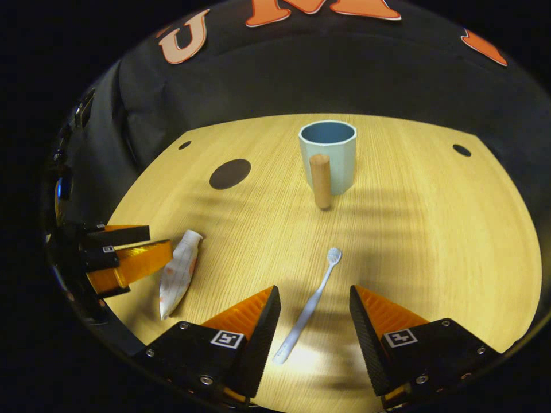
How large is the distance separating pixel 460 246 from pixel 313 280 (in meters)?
0.218

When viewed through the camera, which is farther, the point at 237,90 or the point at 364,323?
the point at 237,90

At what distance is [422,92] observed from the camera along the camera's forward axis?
0.268 metres

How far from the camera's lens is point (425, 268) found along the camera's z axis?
0.158 m

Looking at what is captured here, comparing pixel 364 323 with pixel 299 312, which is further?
pixel 299 312

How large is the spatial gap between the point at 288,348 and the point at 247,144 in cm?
48.1

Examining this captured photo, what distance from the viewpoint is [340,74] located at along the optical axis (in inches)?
13.37

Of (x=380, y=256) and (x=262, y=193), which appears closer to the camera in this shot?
(x=380, y=256)

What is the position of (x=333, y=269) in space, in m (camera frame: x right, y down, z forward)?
(0.067, 0.086, 0.200)

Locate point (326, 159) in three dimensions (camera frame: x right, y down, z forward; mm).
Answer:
(54, -59, 189)

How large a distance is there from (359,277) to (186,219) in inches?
12.26

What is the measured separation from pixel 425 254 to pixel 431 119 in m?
0.478

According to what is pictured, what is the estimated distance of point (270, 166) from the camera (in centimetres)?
36.1

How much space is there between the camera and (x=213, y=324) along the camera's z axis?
0.275ft

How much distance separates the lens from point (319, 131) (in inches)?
9.90

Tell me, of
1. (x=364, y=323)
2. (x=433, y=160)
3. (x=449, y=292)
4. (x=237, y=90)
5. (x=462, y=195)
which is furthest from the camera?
(x=237, y=90)

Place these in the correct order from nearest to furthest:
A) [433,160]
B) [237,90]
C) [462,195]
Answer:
[462,195] < [433,160] < [237,90]

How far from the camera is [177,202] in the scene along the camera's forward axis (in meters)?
0.372

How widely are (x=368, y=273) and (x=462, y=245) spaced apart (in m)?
0.155

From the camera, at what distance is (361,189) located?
10.55 inches

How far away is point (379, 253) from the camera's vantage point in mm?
194

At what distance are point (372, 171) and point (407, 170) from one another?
0.237 ft

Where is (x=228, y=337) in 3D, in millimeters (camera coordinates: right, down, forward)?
(-27, 71, 65)
